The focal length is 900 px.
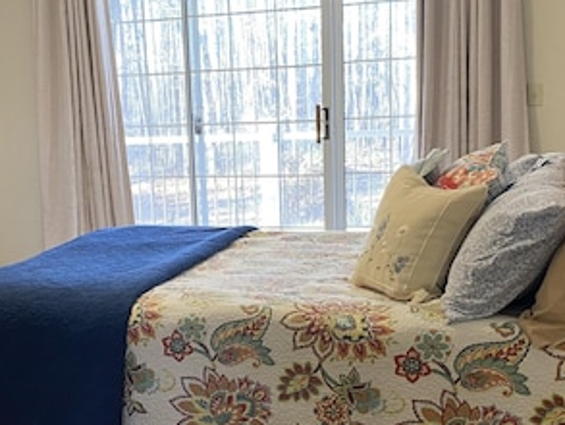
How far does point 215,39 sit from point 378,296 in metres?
3.31

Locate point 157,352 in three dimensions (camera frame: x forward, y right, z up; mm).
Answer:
(2413, -341, -380)

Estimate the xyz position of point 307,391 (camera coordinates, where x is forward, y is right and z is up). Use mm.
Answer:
(2313, 64, -461)

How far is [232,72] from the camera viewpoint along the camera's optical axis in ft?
18.0

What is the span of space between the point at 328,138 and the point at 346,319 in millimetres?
3128

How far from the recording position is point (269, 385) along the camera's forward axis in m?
2.34

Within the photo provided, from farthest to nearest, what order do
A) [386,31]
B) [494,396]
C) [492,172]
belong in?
[386,31], [492,172], [494,396]

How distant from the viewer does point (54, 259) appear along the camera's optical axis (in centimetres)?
300

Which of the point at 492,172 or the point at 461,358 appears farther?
the point at 492,172

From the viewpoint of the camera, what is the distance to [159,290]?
259cm

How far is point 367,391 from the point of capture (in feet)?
7.44

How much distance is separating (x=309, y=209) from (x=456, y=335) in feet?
10.8

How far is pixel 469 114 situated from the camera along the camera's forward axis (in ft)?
16.3

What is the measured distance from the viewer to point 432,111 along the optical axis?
502cm

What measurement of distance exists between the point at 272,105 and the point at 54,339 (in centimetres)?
321

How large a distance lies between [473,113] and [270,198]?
1.32 meters

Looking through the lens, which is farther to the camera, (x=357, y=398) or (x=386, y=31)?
(x=386, y=31)

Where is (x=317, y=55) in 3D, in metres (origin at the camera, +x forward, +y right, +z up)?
(5.32, 0.20, 0.91)

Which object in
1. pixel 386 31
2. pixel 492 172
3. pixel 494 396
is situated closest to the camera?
pixel 494 396

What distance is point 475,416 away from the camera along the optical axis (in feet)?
7.17

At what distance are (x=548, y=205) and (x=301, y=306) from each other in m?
0.67

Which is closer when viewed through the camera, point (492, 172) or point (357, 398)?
point (357, 398)

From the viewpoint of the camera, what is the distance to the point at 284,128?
5447 mm
